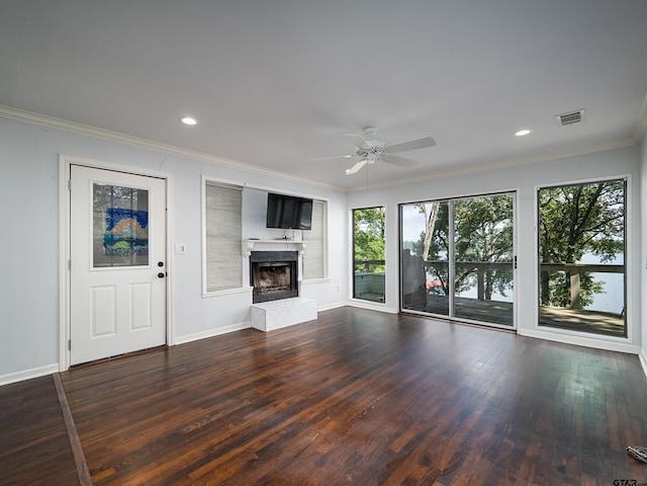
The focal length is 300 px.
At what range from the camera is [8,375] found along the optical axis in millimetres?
2848

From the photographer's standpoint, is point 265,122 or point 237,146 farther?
point 237,146

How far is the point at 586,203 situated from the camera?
4070 mm

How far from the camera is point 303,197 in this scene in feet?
18.2

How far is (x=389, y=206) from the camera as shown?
5.95m

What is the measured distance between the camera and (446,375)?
3.04m

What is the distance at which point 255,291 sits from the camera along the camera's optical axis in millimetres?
5066

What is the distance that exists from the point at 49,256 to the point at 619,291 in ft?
22.0

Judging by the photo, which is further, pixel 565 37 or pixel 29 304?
pixel 29 304

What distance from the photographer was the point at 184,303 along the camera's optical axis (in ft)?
13.3

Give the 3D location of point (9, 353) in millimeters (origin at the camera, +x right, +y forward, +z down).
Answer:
(-3001, 2863, 1058)

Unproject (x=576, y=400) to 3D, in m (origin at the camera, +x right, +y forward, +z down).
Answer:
(2.16, 2.55, 1.34)

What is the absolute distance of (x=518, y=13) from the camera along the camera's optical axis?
1668 mm

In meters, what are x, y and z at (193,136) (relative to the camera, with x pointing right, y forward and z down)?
(-1.52, 3.50, -1.25)

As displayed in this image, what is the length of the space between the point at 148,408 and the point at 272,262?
3.11m

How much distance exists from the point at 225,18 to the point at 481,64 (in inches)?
68.1

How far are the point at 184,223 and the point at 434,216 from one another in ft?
13.6

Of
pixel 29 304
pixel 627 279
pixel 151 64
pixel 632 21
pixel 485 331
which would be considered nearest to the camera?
pixel 632 21

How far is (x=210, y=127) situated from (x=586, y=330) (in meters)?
5.41

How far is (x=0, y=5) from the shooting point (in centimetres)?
161

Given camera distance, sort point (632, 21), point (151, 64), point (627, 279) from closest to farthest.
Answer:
point (632, 21) < point (151, 64) < point (627, 279)

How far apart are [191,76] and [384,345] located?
3.58 metres

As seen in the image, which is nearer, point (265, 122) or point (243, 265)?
point (265, 122)
